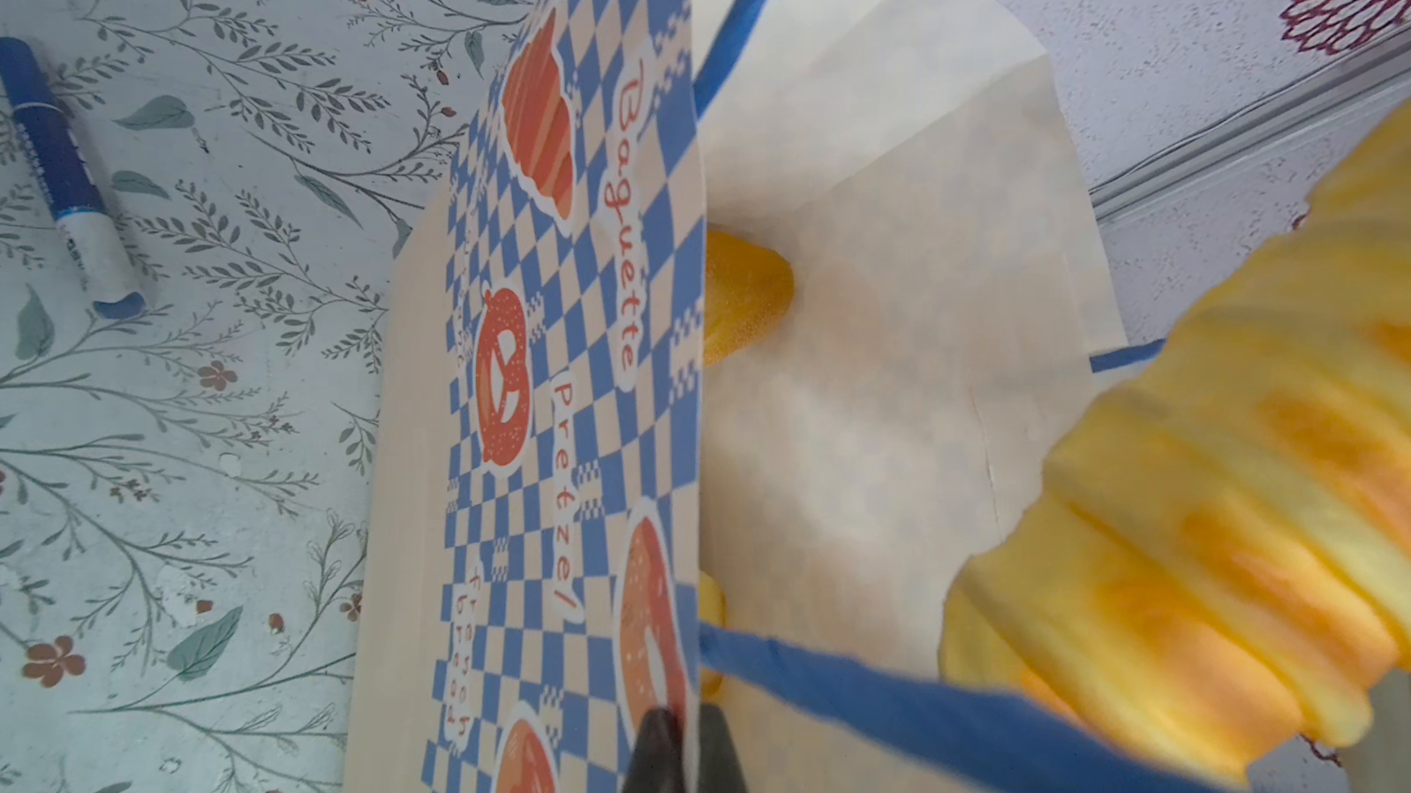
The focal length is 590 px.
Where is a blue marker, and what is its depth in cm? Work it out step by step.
Pixel: (46, 139)
Endpoints: (2, 37), (126, 318)
Size in pixels = sqrt((126 - 2)^2 + (318 - 37)^2) = 307 px
True size: about 13.6 cm
Depth = focal length * true size / size in pixels = 590 * 13.6 / 307 = 26.1 cm
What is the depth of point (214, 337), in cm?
29.8
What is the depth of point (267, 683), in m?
0.279
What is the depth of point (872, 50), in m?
0.189
